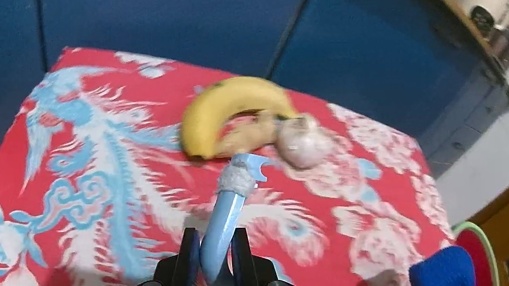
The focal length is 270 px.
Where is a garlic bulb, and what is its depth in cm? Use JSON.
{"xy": [301, 141], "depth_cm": 24.1}
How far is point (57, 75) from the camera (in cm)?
25.6
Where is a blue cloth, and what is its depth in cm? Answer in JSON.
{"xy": [430, 278], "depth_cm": 12.9}
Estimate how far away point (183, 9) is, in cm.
32.6
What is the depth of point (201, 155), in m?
0.218
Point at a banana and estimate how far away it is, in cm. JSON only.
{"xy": [234, 95], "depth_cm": 25.5}
